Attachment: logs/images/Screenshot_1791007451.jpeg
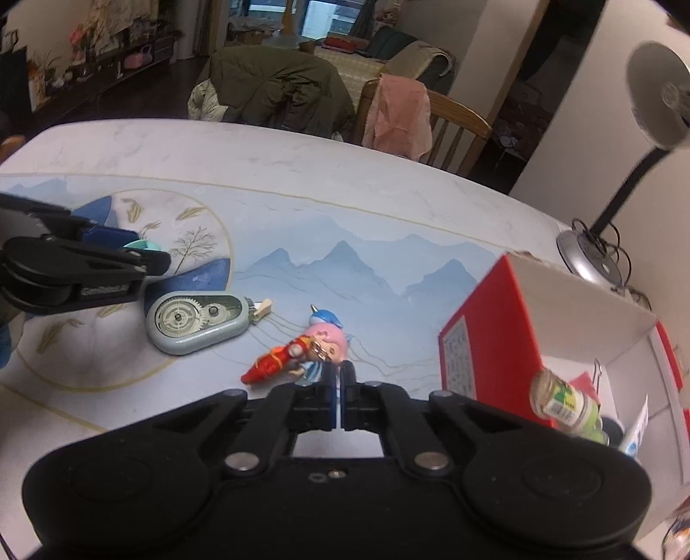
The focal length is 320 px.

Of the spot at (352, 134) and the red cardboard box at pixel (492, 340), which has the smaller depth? The red cardboard box at pixel (492, 340) is the nearer one.
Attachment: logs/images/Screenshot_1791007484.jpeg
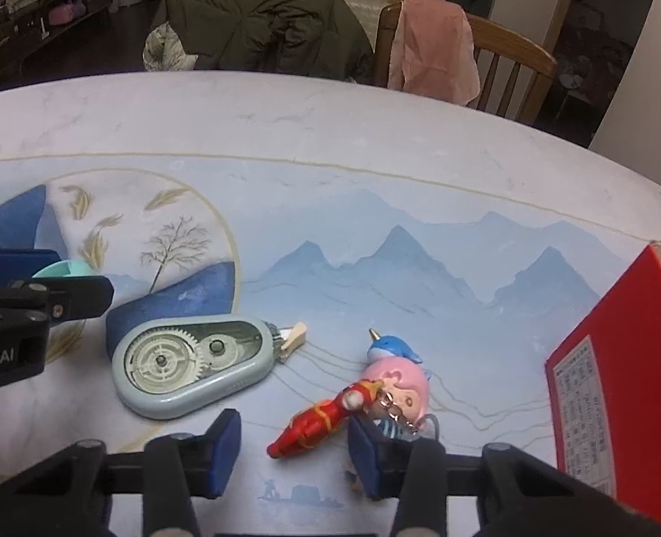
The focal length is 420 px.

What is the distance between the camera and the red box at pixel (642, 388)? 14 cm, roughly.
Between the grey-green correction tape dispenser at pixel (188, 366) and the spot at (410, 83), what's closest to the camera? The grey-green correction tape dispenser at pixel (188, 366), by the look of it.
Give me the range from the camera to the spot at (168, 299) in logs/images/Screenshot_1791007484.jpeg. Depth: 22 cm.
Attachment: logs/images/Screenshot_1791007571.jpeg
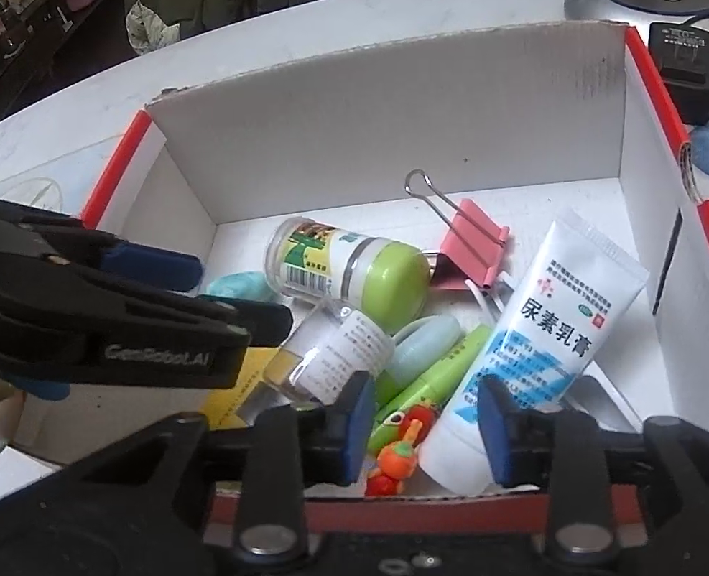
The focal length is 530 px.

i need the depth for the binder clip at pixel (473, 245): Maybe 27 cm.
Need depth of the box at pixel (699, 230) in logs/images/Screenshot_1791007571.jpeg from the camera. Approximately 16 cm.
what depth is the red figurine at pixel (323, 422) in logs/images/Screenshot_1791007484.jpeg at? 16 cm or so.
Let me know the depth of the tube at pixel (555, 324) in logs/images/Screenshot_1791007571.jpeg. I'd estimate 20 cm.
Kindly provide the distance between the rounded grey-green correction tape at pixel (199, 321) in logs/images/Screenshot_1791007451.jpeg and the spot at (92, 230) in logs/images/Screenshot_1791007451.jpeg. Straight line: 11 cm.
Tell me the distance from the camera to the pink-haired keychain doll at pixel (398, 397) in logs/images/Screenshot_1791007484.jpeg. Around 16 cm.
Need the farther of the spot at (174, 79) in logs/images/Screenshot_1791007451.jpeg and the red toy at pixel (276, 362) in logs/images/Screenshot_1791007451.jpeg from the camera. The spot at (174, 79) in logs/images/Screenshot_1791007451.jpeg, it's more distant.
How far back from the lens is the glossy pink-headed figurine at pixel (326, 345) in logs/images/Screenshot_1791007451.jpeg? The depth is 20 cm.
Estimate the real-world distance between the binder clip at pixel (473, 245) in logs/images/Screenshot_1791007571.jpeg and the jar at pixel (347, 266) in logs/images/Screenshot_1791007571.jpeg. My estimate is 7 cm.
